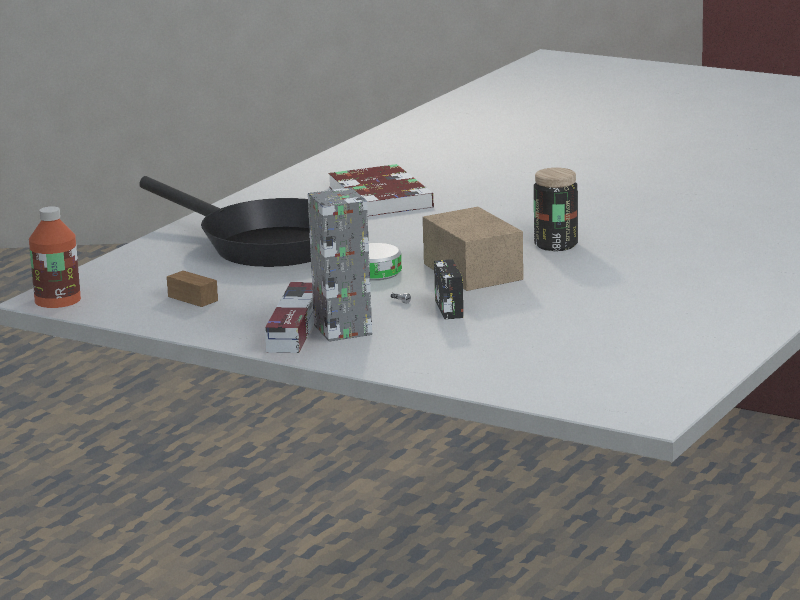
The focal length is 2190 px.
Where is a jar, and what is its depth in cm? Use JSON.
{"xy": [555, 209], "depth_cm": 342.2}
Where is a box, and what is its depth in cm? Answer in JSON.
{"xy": [291, 320], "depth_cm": 308.8}
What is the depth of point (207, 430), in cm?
514.4
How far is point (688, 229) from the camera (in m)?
3.533
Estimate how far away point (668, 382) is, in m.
2.929
